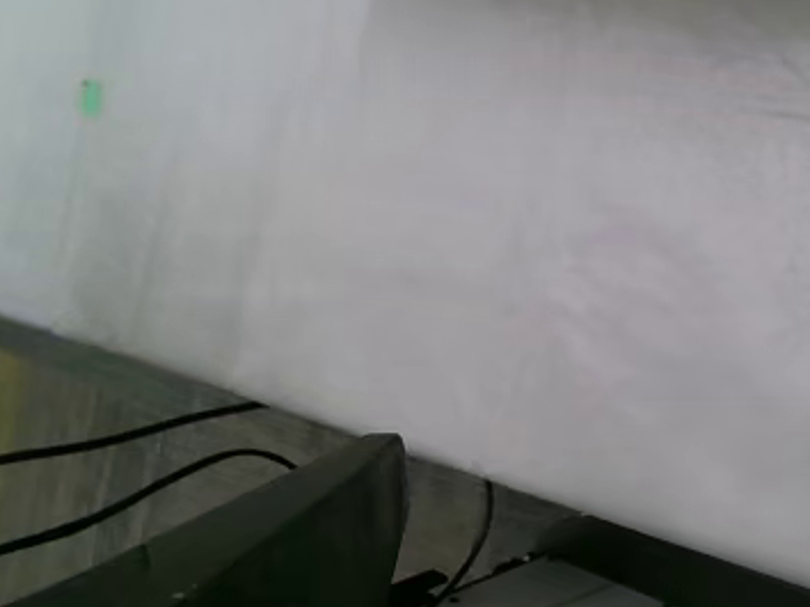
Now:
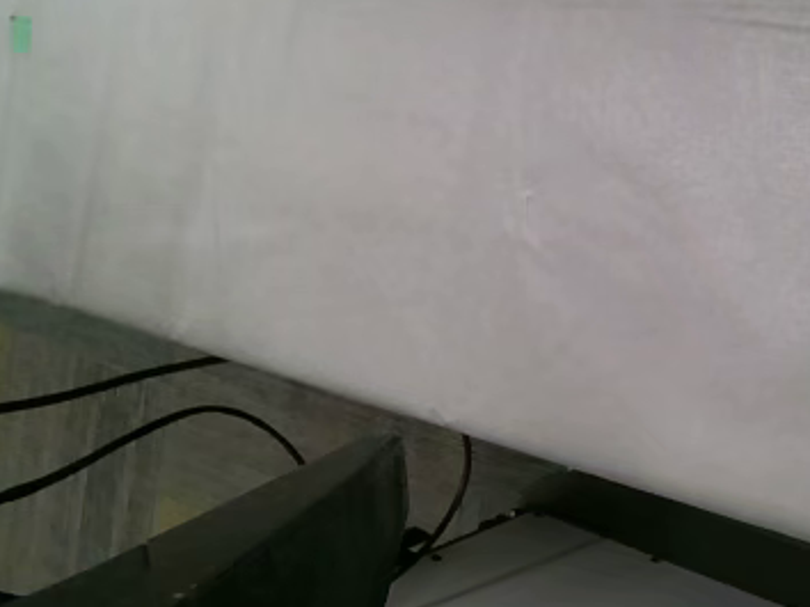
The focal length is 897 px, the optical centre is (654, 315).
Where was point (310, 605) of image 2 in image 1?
on the gripper
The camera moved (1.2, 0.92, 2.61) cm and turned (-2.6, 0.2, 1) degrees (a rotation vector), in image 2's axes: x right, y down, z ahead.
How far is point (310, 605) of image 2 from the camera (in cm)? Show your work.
In image 1: it moves with the camera, so can't triangulate
Estimated depth ≈ 8.3 cm
